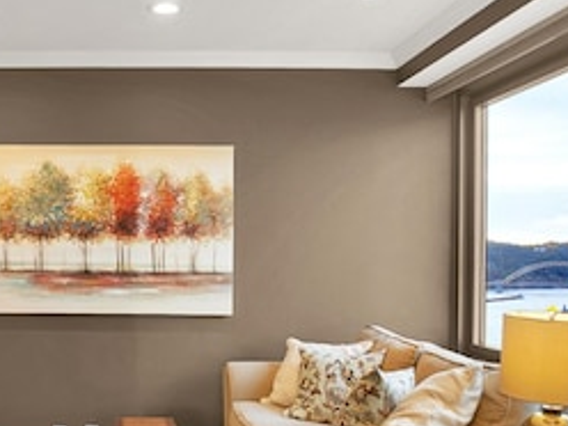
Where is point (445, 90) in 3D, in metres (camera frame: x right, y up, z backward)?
(0.91, 0.74, -4.23)

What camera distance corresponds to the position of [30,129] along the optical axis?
12.4 ft

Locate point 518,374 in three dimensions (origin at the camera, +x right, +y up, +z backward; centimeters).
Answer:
(70, -52, -222)

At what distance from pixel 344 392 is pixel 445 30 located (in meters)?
2.02

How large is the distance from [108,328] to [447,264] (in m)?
2.22

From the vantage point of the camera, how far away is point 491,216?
4226 millimetres

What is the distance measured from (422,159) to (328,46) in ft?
3.14

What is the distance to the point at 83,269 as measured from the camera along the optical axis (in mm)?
3781

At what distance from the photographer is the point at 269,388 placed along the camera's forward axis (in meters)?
3.78

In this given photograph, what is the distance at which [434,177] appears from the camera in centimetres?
440

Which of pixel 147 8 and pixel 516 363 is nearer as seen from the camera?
pixel 516 363

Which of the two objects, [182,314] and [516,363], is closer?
[516,363]

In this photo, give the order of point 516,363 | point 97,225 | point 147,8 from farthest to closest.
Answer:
point 97,225 → point 147,8 → point 516,363

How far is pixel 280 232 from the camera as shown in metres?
4.14

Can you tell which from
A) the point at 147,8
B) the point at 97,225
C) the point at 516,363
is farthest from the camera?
the point at 97,225

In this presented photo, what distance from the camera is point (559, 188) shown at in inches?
142

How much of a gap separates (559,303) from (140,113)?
255 cm

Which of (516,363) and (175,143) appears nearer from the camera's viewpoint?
(516,363)

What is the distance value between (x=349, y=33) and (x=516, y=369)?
7.44 ft

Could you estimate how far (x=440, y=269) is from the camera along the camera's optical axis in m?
4.38

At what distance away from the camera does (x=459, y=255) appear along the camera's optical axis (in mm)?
4343

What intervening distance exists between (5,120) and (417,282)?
2875mm

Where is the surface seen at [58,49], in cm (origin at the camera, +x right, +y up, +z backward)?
(-143, 104, -373)
